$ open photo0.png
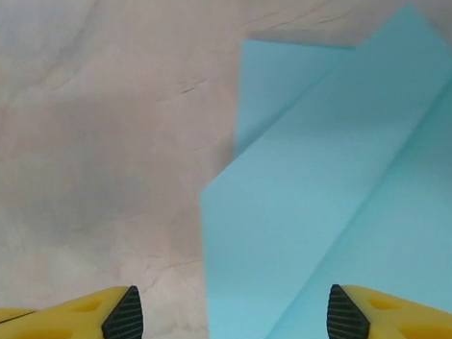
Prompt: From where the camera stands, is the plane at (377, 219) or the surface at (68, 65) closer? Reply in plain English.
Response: Should be the plane at (377, 219).

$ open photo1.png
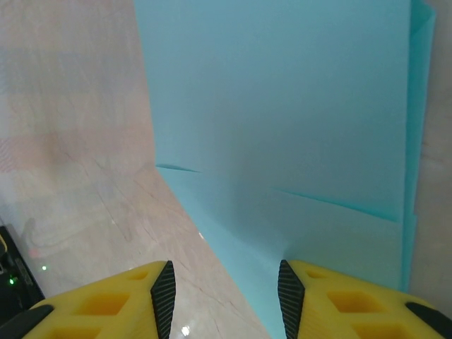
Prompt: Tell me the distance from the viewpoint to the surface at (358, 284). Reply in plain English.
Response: Close to 72 millimetres.

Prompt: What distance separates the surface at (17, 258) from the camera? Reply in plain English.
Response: Estimated at 367 millimetres.

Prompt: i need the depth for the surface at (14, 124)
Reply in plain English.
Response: The surface at (14, 124) sits about 260 millimetres away.

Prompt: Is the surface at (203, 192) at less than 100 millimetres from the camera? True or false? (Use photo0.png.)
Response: False.

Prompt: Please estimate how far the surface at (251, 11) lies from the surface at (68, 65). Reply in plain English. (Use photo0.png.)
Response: Approximately 135 millimetres.

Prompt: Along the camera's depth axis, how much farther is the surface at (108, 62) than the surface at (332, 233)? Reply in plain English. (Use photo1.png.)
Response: It's 56 millimetres deeper.

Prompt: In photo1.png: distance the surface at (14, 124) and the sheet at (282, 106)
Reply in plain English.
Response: 281 millimetres or so.

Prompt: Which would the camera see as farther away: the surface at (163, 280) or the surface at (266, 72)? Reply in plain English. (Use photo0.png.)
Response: The surface at (163, 280), it's more distant.

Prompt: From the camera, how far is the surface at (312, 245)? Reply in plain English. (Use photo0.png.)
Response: The depth is 152 millimetres.

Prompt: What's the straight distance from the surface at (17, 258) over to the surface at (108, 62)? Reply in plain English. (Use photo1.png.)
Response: Roughly 360 millimetres in a straight line.

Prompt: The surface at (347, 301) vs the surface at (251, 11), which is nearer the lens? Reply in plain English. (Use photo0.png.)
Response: Pretty sure it's the surface at (347, 301).

